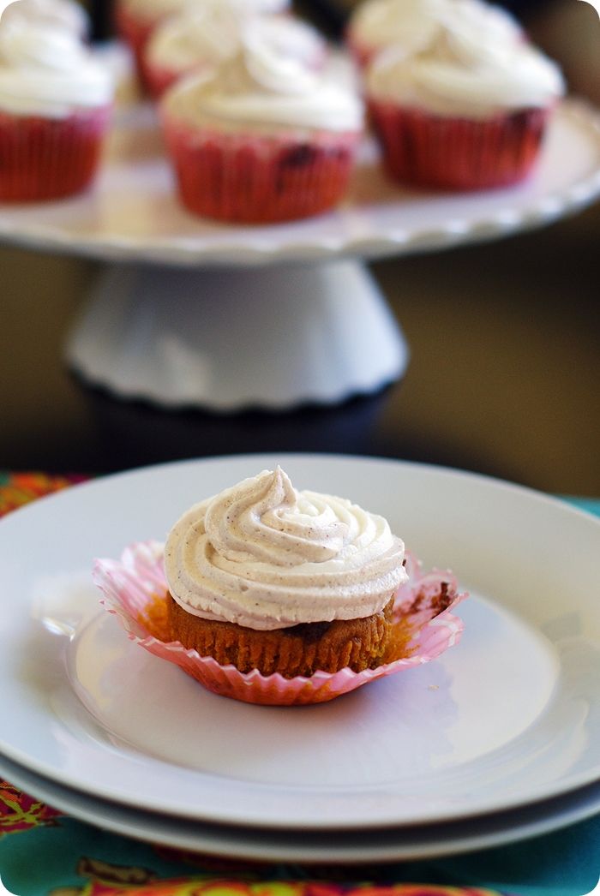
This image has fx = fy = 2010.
Based on the photo, the length of the pink cupcake liner at x=275, y=689 is estimated at 91 millimeters.
From the image, the width of the cupcake at x=282, y=596 is estimated at 59 millimeters.
The segment joining the pink cupcake liner at x=275, y=689 and the blurred cupcake in background at x=261, y=138 has a length of 339 millimeters.
The real width of the blurred cupcake in background at x=261, y=138 is roughly 74 millimeters.
